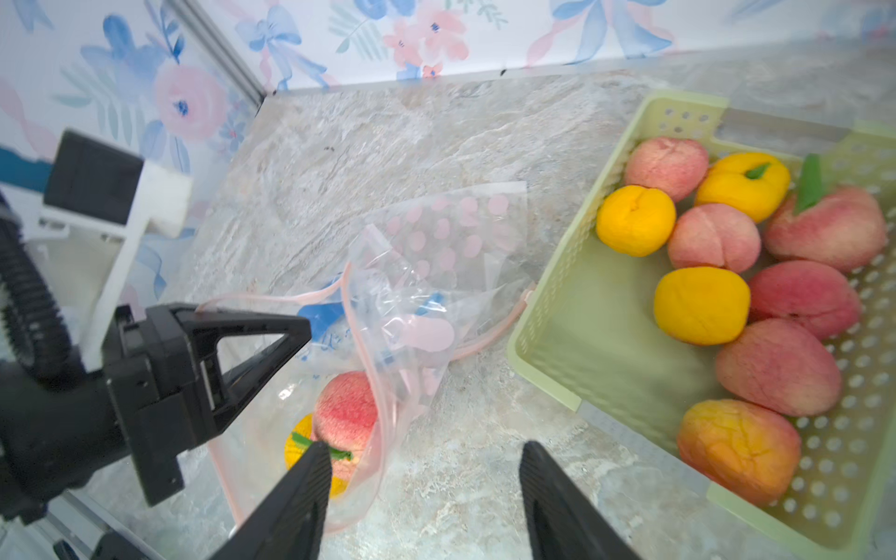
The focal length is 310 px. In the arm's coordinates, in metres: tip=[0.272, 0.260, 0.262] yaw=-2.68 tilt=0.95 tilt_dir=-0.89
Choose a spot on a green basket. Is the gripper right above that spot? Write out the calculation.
Green basket: at (589, 346)
Where the gripper would land: (505, 450)
Error right in the image ≈ 0.094 m
Error up in the image ≈ 0.090 m
Image right, in the arm's axes = (cos(yaw), sin(yaw)) = (cos(-2.68), sin(-2.68)) = (-0.895, -0.445)
Image up, in the arm's axes = (-sin(yaw), cos(yaw)) = (0.445, -0.895)
Move = error right · image right + error up · image up = 0.094 · (-0.895, -0.445) + 0.090 · (0.445, -0.895) = (-0.044, -0.122) m
New position = tip + move = (0.272, 0.260) + (-0.044, -0.122) = (0.228, 0.138) m
Length of the move = √((-0.044)² + (-0.122)²) = 0.130 m
Lined up (within 0.02 m)? 0.130 ≥ 0.02, so no
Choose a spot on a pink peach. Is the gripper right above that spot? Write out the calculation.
Pink peach: at (714, 238)
Where the gripper would land: (505, 450)
Error right in the image ≈ 0.200 m
Error up in the image ≈ 0.157 m
Image right, in the arm's axes = (cos(yaw), sin(yaw)) = (cos(-2.68), sin(-2.68)) = (-0.895, -0.445)
Image up, in the arm's axes = (-sin(yaw), cos(yaw)) = (0.445, -0.895)
Move = error right · image right + error up · image up = 0.200 · (-0.895, -0.445) + 0.157 · (0.445, -0.895) = (-0.109, -0.230) m
New position = tip + move = (0.272, 0.260) + (-0.109, -0.230) = (0.163, 0.030) m
Length of the move = √((-0.109)² + (-0.230)²) = 0.255 m
Lined up (within 0.02 m)? 0.255 ≥ 0.02, so no
